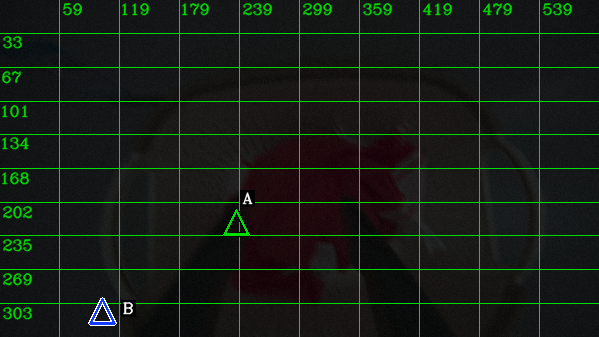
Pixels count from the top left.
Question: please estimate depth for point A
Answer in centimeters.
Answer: 8.4cm

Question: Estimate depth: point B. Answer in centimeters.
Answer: 28.2cm

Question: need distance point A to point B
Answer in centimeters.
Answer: 34.3cm

